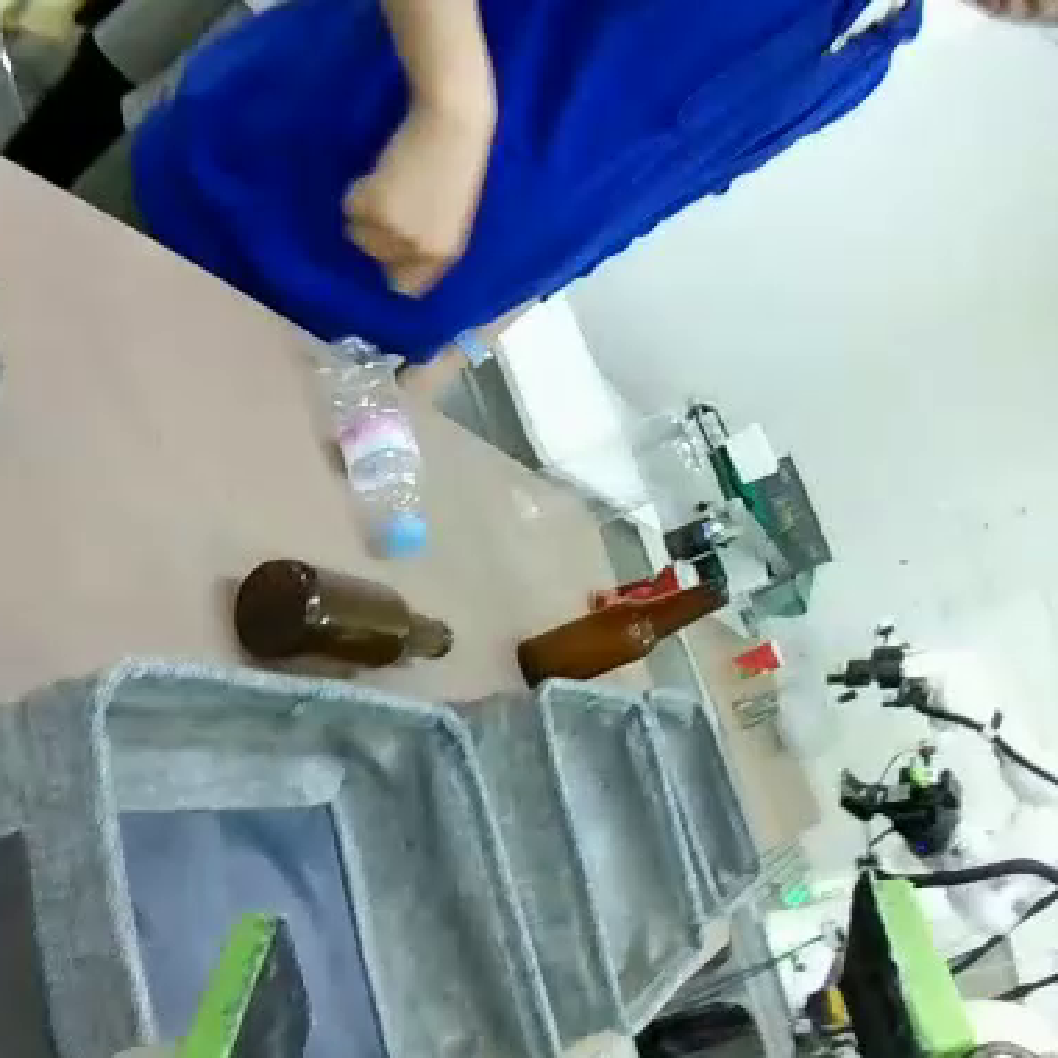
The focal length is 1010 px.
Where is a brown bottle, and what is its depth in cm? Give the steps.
Pixel: (302, 608)
Endpoints: (341, 659), (347, 578)
Size in the image = √((347 - 341)² + (659 - 578)²) = 81 px
Actual size ≈ 4.5 cm
Distance from the camera = focal length × actual size / size in the image = 1010 × 4.5 / 81 = 56.1 cm
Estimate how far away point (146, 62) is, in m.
1.33
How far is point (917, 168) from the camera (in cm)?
238.2
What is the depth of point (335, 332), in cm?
84.5
